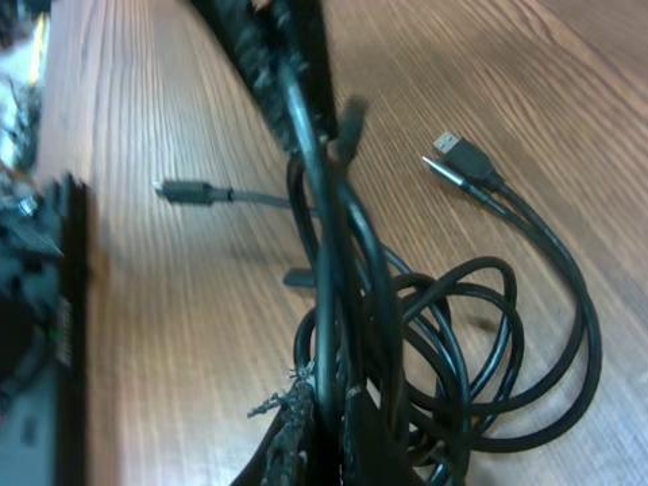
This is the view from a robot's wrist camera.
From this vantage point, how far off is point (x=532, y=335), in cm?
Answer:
19.4 cm
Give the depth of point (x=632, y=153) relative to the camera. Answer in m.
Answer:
0.214 m
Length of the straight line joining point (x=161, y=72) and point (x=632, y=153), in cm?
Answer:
39.1 cm
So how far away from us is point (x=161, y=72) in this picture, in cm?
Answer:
42.0 cm
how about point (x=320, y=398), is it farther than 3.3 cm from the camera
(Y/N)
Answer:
Y
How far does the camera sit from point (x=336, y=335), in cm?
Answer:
8.8 cm
